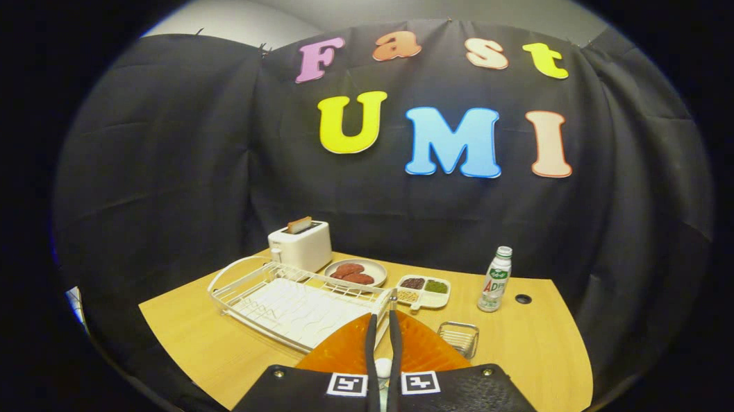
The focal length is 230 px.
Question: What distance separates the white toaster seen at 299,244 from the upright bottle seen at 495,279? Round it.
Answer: 0.55 metres

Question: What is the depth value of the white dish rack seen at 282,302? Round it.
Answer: 0.52 metres

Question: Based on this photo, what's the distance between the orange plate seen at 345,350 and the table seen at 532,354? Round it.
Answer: 0.46 metres

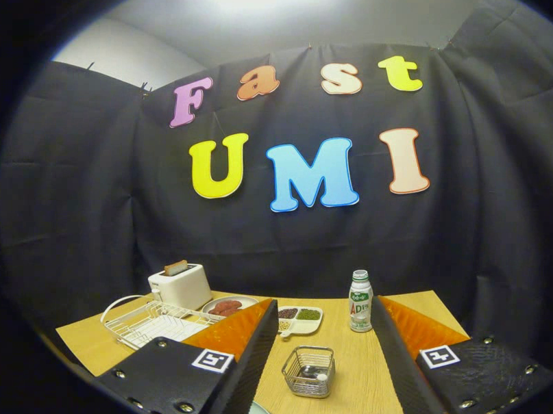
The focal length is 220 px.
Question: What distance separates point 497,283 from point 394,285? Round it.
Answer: 0.42 metres

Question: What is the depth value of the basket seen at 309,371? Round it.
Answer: 0.32 metres

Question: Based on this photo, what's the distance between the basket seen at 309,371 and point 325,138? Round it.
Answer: 0.86 metres

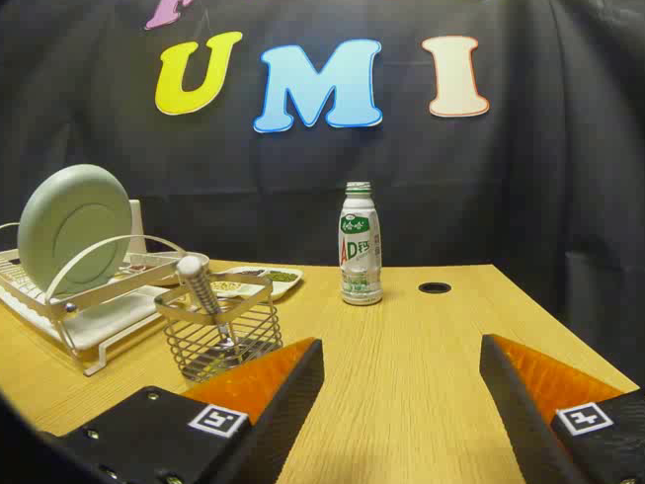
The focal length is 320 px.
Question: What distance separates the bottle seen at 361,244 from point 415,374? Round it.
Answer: 0.24 metres

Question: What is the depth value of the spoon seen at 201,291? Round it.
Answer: 0.18 metres

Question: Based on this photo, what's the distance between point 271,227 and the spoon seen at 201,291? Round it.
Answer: 0.67 metres

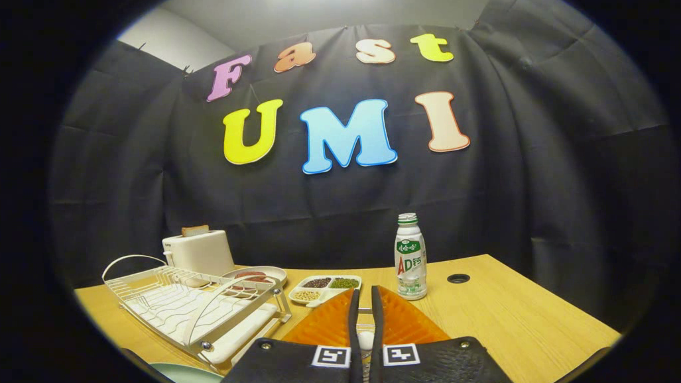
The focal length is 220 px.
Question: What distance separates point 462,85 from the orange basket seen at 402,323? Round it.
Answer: 0.99 metres

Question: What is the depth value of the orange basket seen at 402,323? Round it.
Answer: 0.08 metres

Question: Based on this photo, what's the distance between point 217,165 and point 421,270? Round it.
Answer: 0.91 metres

